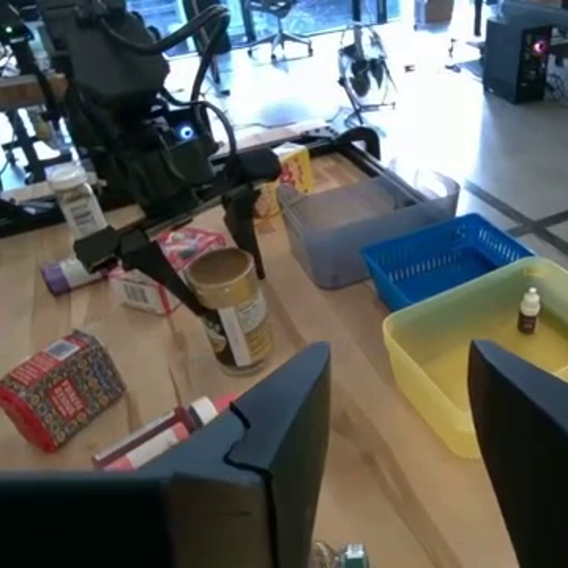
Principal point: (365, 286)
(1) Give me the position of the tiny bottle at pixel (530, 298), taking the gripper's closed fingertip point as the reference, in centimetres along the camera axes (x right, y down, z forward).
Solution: (14.9, -0.3, 37.4)
